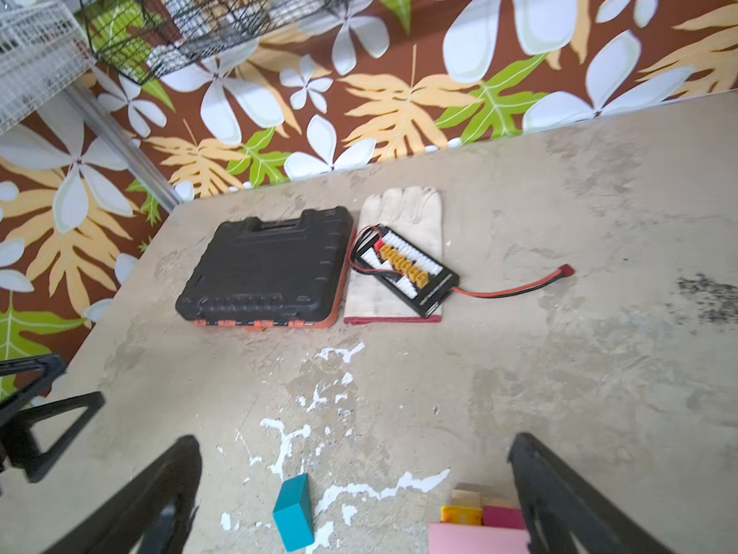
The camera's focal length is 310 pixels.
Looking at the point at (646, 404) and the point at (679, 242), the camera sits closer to the point at (646, 404).
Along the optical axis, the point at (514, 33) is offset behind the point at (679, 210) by 9.0 centimeters.
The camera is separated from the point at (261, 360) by 44.1 centimeters.
